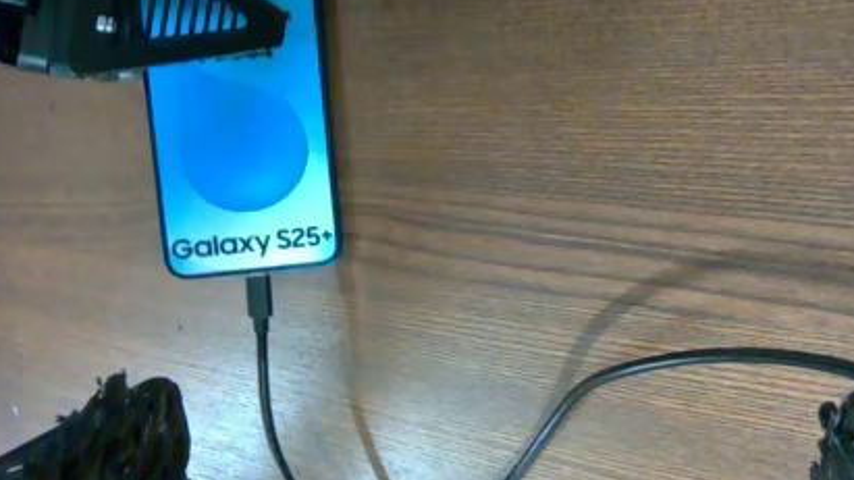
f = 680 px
The fingertips would come level with the phone after a forward move of 21 centimetres.
Lining my fingers up with the phone takes a sideways move of 12 centimetres left.
